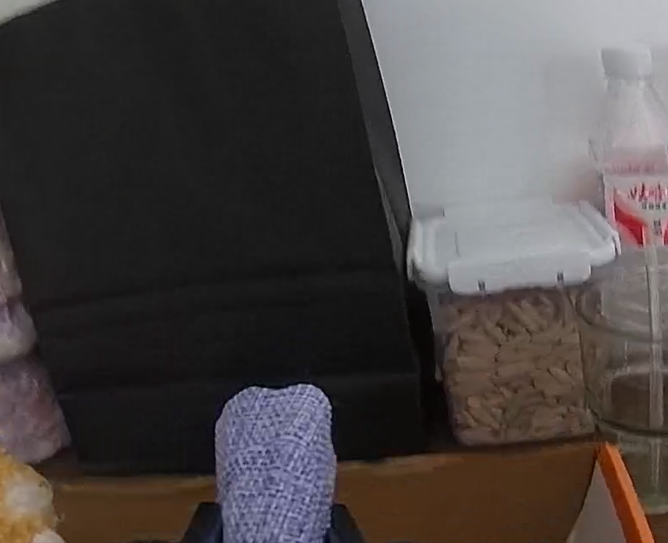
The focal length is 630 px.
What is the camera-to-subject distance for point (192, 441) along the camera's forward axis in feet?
1.33

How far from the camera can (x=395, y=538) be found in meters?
0.27

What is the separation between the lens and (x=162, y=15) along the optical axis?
12.78 inches

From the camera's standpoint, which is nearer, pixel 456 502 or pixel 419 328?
pixel 456 502

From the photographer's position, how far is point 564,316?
1.094 feet

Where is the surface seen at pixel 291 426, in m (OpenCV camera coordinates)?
(-0.009, 0.034, 0.138)

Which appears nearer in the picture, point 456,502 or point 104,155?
point 456,502

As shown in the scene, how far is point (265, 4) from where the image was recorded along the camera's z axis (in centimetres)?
30.5

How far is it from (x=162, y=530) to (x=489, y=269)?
0.22 metres

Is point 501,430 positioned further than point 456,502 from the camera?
Yes

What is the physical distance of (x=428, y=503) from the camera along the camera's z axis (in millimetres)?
263

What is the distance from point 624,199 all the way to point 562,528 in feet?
0.66

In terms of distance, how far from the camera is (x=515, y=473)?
253 millimetres

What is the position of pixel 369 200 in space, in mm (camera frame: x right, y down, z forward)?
(18, -37, 326)

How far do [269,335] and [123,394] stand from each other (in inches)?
4.66

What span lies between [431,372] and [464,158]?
5.94 inches

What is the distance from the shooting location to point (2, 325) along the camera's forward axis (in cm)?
41.5
